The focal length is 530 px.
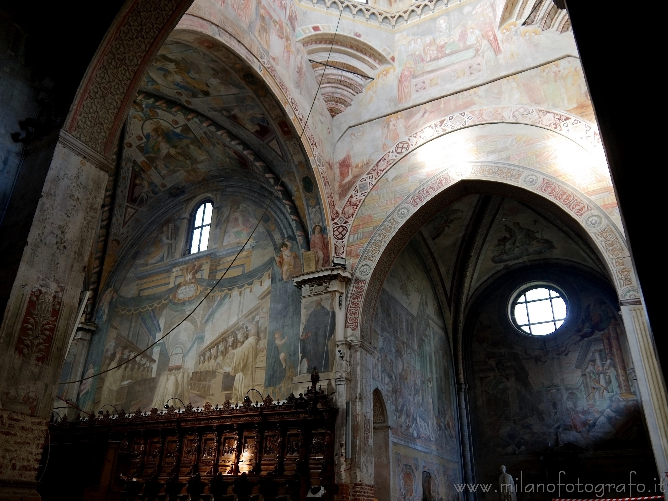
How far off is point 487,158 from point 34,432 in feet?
32.2

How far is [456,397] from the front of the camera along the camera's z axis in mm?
17906

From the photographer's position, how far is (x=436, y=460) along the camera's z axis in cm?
1556

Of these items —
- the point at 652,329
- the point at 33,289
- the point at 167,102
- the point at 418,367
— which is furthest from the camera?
the point at 418,367

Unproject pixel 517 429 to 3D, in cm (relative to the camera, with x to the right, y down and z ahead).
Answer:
(583, 570, 1691)

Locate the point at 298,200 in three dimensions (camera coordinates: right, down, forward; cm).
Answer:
(-87, -120, 1279)

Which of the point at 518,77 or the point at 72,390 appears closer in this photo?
the point at 518,77

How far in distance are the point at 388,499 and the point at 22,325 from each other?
33.5ft

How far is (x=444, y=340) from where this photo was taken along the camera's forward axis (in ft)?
59.7

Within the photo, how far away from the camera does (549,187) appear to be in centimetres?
1057

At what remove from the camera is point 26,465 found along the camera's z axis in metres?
4.29

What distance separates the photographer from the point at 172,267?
15344 millimetres

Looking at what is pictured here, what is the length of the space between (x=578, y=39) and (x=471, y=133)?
8769mm

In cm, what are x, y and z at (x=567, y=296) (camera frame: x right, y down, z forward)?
(781, 154, 1778)

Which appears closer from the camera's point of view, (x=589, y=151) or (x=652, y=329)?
(x=652, y=329)

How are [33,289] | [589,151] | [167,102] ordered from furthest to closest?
1. [167,102]
2. [589,151]
3. [33,289]

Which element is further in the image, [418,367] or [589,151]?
[418,367]

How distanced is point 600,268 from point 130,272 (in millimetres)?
14202

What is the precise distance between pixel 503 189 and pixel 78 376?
1189 cm

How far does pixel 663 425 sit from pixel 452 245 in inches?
376

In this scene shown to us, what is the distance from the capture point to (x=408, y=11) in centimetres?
1401

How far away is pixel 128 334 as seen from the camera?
14.8 metres

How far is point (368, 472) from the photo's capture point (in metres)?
10.3
